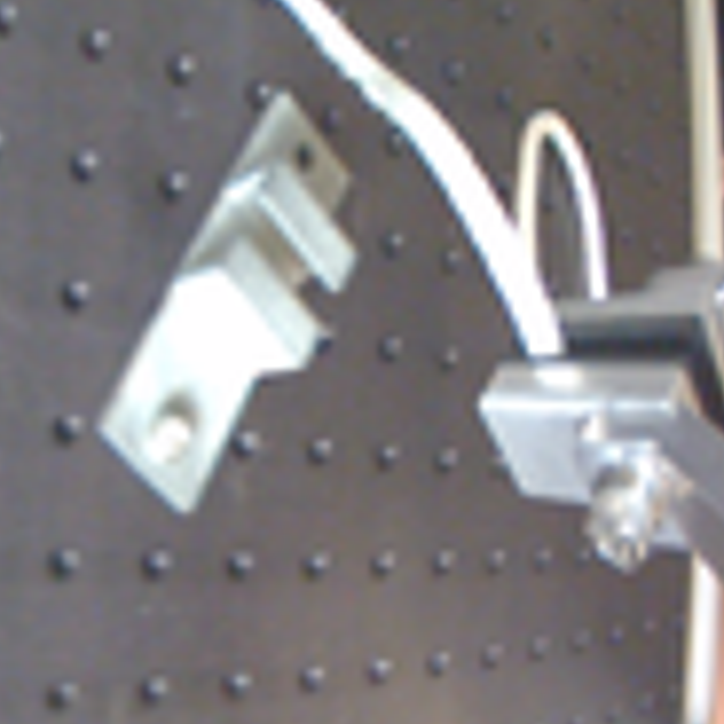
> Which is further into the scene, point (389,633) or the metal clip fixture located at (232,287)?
The more distant is point (389,633).
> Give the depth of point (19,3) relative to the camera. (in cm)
About 19.1 centimetres.
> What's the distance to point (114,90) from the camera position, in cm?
20.6 centimetres or so.
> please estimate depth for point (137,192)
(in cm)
It's 20.9 centimetres away.
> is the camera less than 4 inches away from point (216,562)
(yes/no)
no
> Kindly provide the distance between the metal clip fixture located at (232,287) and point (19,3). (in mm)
roughly 77 millimetres
